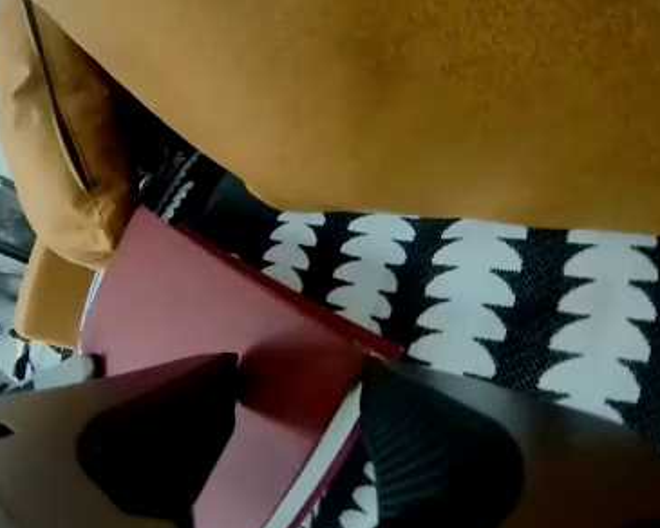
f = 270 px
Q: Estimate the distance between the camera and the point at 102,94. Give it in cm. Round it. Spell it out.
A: Twenty-seven centimetres.
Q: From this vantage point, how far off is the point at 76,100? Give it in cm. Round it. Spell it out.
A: Twenty-four centimetres.
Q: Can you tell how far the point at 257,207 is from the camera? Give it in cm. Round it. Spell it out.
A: Twenty-four centimetres.
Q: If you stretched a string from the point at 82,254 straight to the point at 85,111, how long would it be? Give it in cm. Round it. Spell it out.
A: Nineteen centimetres.
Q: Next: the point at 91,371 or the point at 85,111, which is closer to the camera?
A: The point at 91,371.
